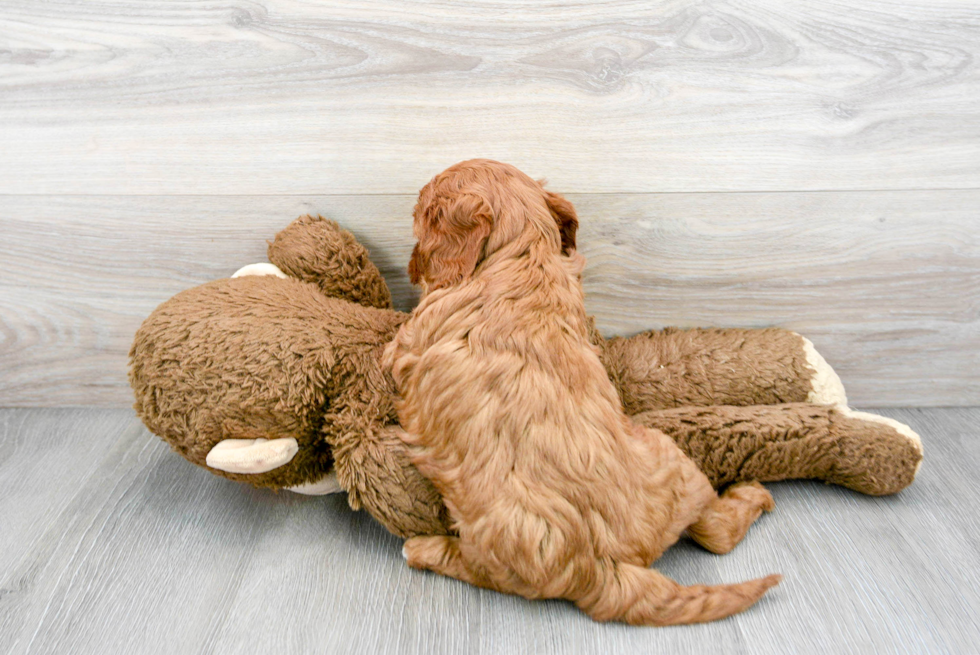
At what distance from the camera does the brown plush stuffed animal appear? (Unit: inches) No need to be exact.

Around 24 in.

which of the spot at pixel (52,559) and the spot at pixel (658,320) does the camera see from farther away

The spot at pixel (658,320).

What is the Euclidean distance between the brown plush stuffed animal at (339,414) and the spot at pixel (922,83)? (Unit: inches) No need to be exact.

Around 19 in.

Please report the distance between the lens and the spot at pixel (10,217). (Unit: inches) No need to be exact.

Around 28 in.

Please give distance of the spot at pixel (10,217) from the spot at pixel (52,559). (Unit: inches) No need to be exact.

Around 11 in.

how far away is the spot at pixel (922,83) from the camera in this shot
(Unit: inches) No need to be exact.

Around 26 in.

